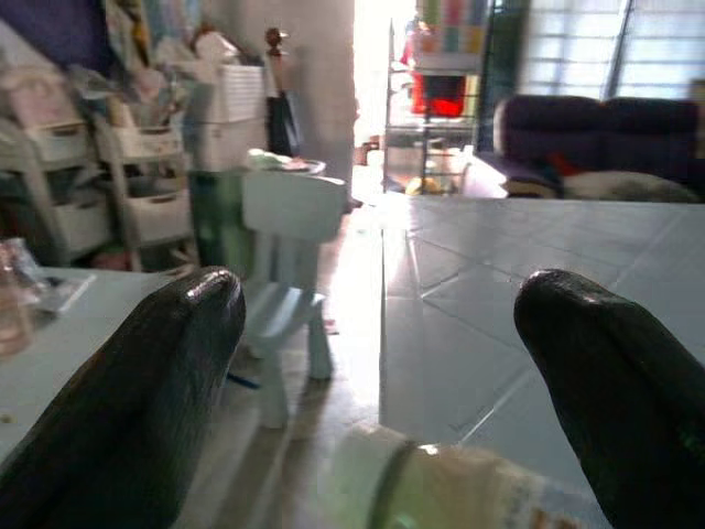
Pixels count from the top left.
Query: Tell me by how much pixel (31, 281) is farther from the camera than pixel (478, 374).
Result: 650 mm
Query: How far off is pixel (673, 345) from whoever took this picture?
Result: 69 mm
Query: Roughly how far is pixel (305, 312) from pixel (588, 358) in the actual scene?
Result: 1190 mm
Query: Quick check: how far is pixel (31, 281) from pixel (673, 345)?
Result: 1095 mm
